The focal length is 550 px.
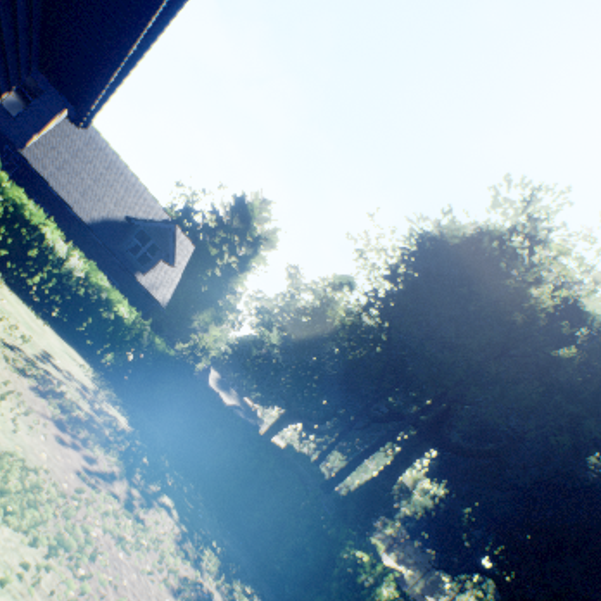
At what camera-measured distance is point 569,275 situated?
118ft

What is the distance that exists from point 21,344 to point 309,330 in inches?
2524

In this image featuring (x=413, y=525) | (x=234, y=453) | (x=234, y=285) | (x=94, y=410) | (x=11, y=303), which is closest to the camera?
(x=94, y=410)

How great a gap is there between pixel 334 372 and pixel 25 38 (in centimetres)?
6649

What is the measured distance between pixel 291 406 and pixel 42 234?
64169 millimetres

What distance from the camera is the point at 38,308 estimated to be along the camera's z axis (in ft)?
58.1

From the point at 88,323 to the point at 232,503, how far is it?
25.9 ft

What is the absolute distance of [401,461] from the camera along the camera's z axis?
49.4 metres

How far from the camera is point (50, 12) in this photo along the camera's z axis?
6.99 m

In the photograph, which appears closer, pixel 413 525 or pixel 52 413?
pixel 52 413

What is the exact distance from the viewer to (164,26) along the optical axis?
476 cm

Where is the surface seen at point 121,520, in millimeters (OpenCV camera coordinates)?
(-2709, 3360, 7780)

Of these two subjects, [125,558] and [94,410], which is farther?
[94,410]

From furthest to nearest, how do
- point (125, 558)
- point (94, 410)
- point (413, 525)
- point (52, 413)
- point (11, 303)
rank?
point (413, 525) > point (11, 303) > point (94, 410) > point (52, 413) > point (125, 558)

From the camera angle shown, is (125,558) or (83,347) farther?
(83,347)

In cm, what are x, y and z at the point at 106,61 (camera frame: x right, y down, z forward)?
(-224, -270, 628)

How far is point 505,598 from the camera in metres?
51.8

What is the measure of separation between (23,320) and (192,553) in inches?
316

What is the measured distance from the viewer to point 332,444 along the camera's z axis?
48537 mm

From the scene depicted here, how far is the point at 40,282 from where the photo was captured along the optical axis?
58.4 feet

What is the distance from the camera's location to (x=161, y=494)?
435 inches

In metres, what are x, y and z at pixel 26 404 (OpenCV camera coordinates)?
(-4.41, 1.69, 8.17)

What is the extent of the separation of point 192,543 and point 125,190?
25.0 m
